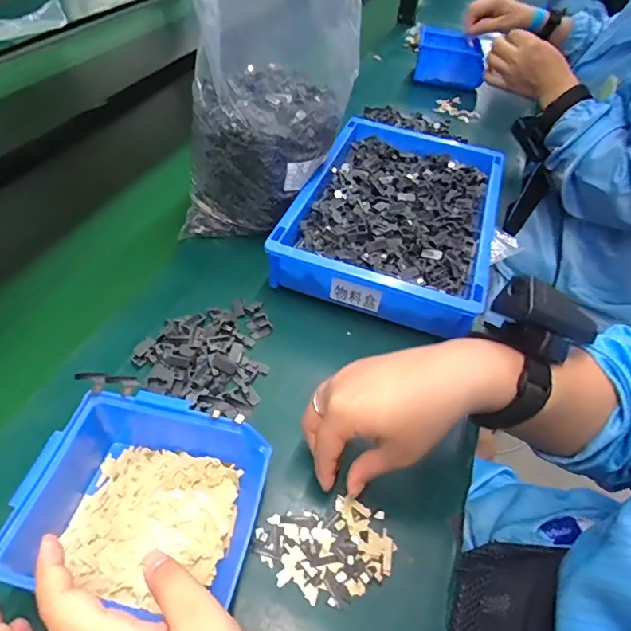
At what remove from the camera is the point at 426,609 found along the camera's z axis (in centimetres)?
31.5

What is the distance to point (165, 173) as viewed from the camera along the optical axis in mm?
553

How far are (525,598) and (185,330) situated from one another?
326 millimetres

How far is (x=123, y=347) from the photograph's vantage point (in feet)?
1.48

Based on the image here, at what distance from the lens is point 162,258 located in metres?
0.54

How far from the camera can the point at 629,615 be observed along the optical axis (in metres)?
0.21

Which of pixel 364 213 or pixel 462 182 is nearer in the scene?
pixel 364 213

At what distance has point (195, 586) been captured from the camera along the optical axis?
232 millimetres

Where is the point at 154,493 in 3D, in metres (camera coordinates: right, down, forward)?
(-0.115, 0.127, 0.330)

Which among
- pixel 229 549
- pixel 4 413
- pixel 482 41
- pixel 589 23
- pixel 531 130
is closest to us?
pixel 229 549

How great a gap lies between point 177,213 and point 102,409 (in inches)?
11.38

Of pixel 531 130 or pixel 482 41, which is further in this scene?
pixel 482 41

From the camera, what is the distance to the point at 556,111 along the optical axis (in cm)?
67.1

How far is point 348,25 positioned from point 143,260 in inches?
13.29

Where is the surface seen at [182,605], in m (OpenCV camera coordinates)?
(-0.063, 0.137, 0.220)

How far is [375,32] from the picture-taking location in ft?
3.65

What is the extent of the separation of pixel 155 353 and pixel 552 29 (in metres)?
0.93

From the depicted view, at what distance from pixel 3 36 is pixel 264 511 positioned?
3.958 feet

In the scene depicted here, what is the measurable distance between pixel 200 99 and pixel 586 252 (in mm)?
623

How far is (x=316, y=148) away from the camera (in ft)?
1.58

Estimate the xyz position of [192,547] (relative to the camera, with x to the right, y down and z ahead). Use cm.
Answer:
(-8.1, 15.2, 30.4)

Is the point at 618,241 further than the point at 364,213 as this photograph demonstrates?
Yes

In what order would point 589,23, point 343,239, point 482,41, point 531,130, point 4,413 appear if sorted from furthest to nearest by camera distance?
point 482,41
point 589,23
point 531,130
point 343,239
point 4,413
